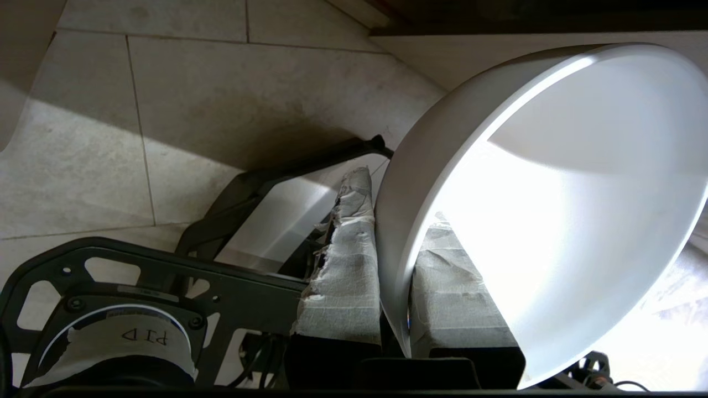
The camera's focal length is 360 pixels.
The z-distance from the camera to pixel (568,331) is thirteen centimetres.
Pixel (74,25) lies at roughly fifty-three centimetres from the camera.
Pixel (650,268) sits thirteen centimetres from the camera.
